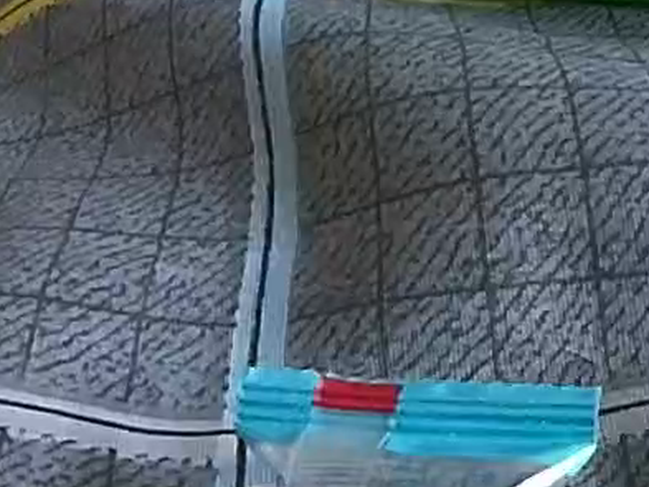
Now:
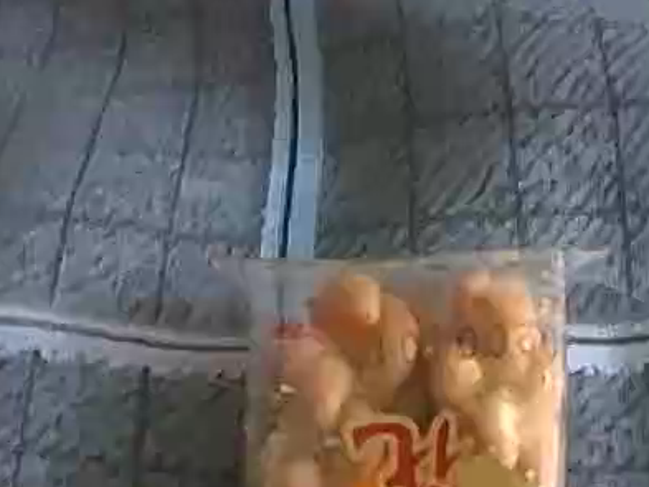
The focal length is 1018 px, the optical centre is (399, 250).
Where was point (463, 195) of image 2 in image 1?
[431, 270]
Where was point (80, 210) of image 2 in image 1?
[54, 292]
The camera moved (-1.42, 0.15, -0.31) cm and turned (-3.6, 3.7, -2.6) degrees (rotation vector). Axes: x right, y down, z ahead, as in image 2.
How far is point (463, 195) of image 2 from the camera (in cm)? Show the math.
Match in image 1: (431, 270)
Lens distortion: small
With the camera's turn undone = (431, 270) rotated by (3.6, -3.7, 2.6) degrees = (366, 206)
Shift in x = 366 − 463 = -97 px
Pixels from centre = 366 − 399 = -33 px
Depth = (focal length × move right − pixels from centre × move ahead) / shift = (1018 × (-1.42) − (-33) × (-0.31)) / (-97) = (-1445.56 − 10.23) / (-97) = -1455.79 / (-97) = 15.0 cm
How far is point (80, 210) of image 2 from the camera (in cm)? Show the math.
Match in image 1: (54, 292)
Lens distortion: too large to triangulate
Estimated depth ≈ 15.7 cm
